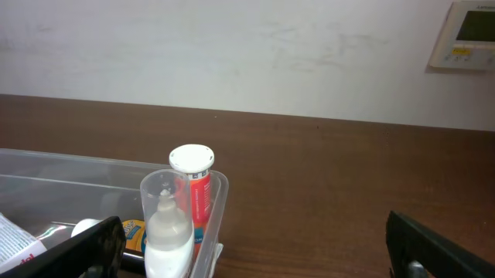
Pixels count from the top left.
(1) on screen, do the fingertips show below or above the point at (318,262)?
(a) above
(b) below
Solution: (a)
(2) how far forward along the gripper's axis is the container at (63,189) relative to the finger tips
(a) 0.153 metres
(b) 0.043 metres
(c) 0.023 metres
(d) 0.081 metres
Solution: (a)
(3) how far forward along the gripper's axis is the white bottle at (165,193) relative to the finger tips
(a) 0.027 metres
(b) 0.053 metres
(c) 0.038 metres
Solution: (b)
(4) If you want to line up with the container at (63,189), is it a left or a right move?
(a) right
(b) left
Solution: (b)
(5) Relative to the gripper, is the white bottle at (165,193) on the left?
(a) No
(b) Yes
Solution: (b)
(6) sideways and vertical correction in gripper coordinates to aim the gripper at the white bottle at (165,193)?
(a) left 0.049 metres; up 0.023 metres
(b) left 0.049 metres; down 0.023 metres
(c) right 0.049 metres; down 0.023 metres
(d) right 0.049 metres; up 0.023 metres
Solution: (b)
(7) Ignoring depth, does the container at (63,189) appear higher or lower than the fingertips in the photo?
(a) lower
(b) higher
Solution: (b)
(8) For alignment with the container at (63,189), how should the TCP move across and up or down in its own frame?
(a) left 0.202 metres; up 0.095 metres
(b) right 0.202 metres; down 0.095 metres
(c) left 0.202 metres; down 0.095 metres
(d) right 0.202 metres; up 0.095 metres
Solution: (c)
